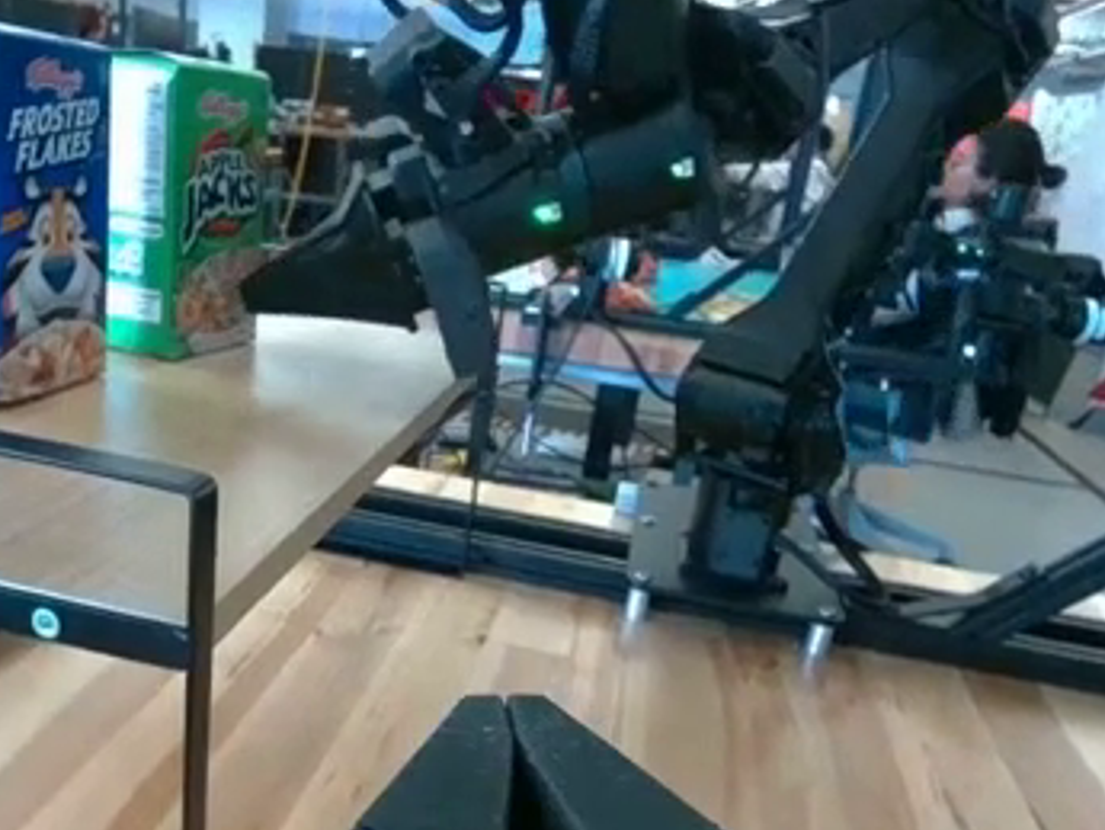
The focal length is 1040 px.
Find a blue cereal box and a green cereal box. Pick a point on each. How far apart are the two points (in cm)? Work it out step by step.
Blue cereal box: at (4, 81), depth ~ 32.1 cm
Green cereal box: at (190, 126), depth ~ 42.1 cm
Difference in the image plane ~ 4.6 cm
Depth difference = 42.1 - 32.1 = 10.0 cm
Total distance = sqrt(difference in the image plane**2 + depth difference**2) = sqrt(4.6**2 + 10.0**2) = 11.0 cm
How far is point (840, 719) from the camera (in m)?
0.535
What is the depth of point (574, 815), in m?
0.077
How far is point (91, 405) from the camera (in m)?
0.381
